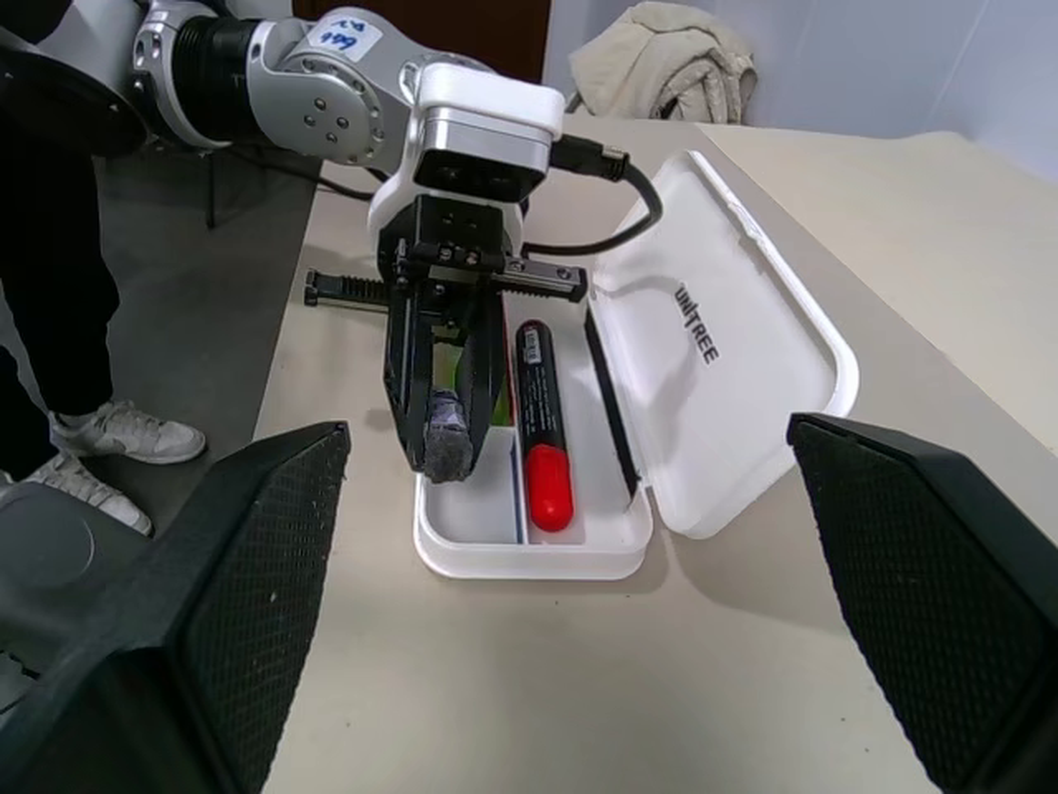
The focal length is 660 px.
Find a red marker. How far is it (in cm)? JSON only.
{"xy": [549, 483], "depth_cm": 25.3}
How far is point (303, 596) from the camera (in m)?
0.081
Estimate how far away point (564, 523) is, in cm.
24.7
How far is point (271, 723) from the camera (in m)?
0.071
